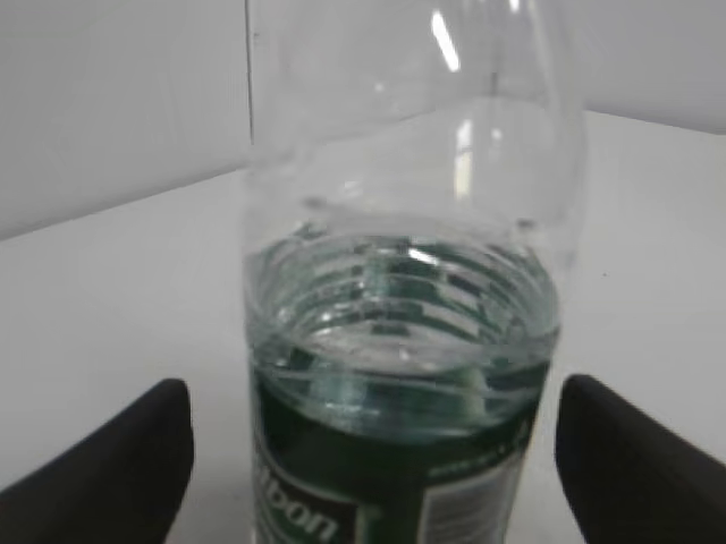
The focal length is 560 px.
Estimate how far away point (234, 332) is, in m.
0.242
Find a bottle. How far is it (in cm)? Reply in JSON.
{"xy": [414, 186], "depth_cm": 42.3}
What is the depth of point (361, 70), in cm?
51.1
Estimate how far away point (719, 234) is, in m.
0.356
